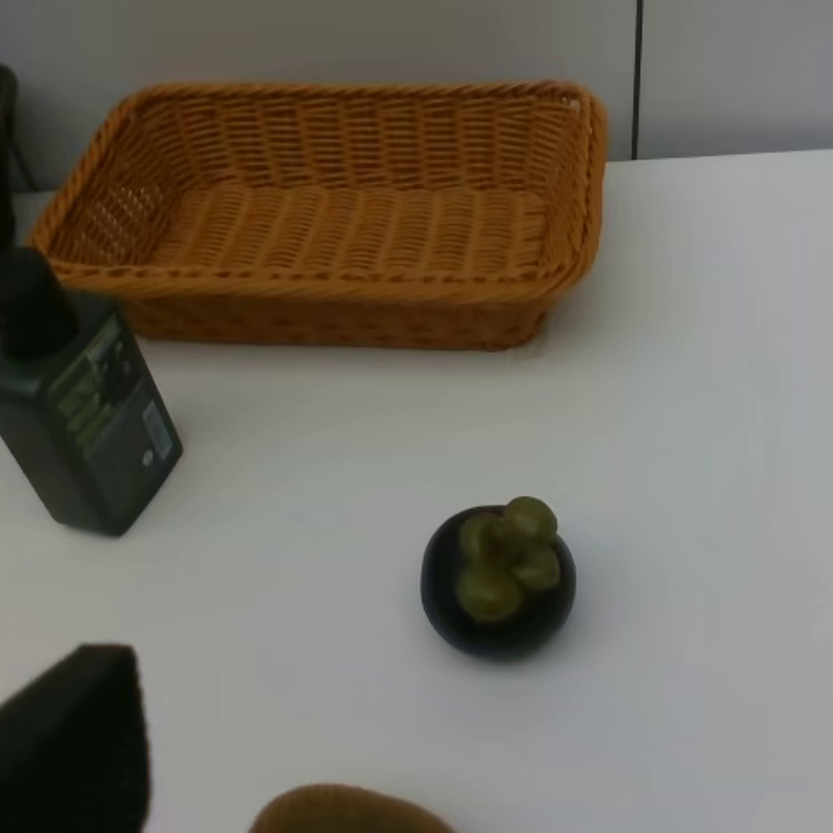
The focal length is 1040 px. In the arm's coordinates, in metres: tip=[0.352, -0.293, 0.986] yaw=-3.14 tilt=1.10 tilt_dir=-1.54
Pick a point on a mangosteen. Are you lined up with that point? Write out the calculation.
Mangosteen: at (497, 578)
Where the gripper would land if it went straight down: below the picture
Offset right in the picture ≈ -0.011 m
Offset up in the picture ≈ 0.163 m
Picture right, in the arm's axes = (cos(yaw), sin(yaw)) = (cos(-3.14), sin(-3.14)) = (-1.000, -0.002)
Picture up, in the arm's axes = (-sin(yaw), cos(yaw)) = (0.002, -1.000)
Move = offset right × picture right + offset up × picture up = -0.011 × (-1.000, -0.002) + 0.163 × (0.002, -1.000) = (0.011, -0.163) m
Target = tip + move = (0.352, -0.293) + (0.011, -0.163) = (0.363, -0.456) m
Distance to move = √(0.011² + (-0.163)²) = 0.163 m
Lined up (within 0.02 m)? 0.163 ≥ 0.02, so no
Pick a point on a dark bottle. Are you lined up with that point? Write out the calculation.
Dark bottle: at (77, 405)
Where the gripper would land if it went straight down: below the picture
Offset right in the picture ≈ -0.184 m
Offset up in the picture ≈ 0.240 m
Picture right, in the arm's axes = (cos(yaw), sin(yaw)) = (cos(-3.14), sin(-3.14)) = (-1.000, -0.002)
Picture up, in the arm's axes = (-sin(yaw), cos(yaw)) = (0.002, -1.000)
Move = offset right × picture right + offset up × picture up = -0.184 × (-1.000, -0.002) + 0.240 × (0.002, -1.000) = (0.184, -0.240) m
Target = tip + move = (0.352, -0.293) + (0.184, -0.240) = (0.536, -0.533) m
Distance to move = √(0.184² + (-0.240)²) = 0.302 m
Lined up (within 0.02 m)? 0.302 ≥ 0.02, so no
